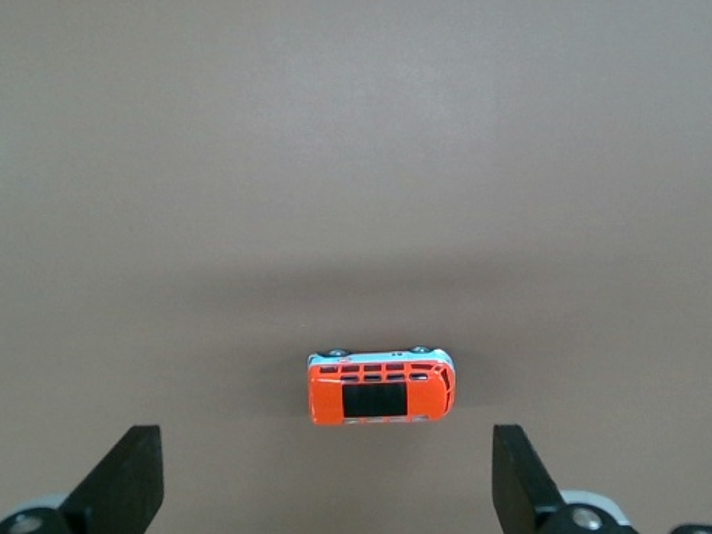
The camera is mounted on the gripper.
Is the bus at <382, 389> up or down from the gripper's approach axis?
Down.

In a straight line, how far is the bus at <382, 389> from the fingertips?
11.0 inches.

